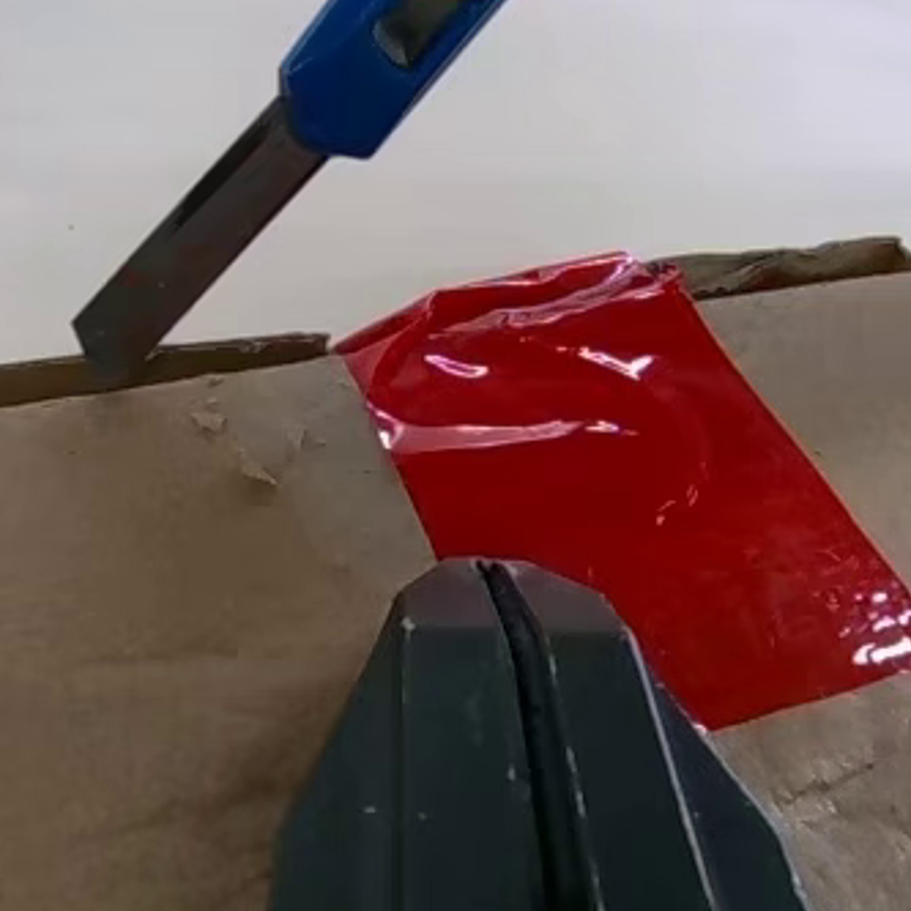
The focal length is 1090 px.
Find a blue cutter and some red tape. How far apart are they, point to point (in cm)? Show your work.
Blue cutter: at (359, 69), depth ≈ 11.2 cm
Red tape: at (636, 474), depth ≈ 11.9 cm
Gap in the image plane ≈ 5.2 cm
Depth gap = 11.9 - 11.2 = 0.7 cm
Total distance = √(gap in the image plane² + depth gap²) = √(5.2² + 0.7²) = 5.2 cm
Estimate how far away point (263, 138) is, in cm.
11.9
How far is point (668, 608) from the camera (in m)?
0.109
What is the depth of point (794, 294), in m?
0.146
